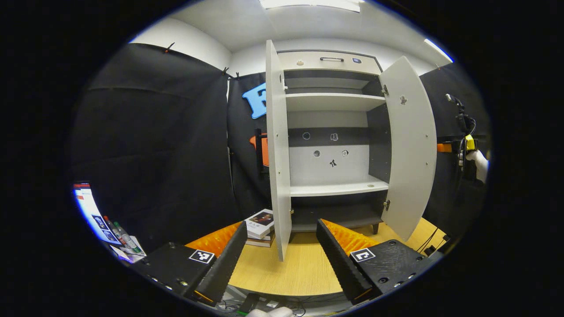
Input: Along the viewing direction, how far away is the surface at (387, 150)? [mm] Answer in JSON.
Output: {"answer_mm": 510}
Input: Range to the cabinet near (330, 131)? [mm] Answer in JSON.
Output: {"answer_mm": 743}
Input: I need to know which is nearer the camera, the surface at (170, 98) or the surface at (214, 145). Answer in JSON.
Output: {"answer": "surface at (170, 98)"}
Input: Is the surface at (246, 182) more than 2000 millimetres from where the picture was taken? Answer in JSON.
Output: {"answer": false}
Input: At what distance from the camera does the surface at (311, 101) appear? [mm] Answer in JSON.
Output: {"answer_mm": 577}
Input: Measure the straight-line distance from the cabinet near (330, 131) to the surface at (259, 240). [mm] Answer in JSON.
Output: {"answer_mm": 779}
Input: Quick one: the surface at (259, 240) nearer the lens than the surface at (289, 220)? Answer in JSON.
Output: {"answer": false}
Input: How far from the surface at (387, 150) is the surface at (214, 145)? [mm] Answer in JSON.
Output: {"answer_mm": 1032}
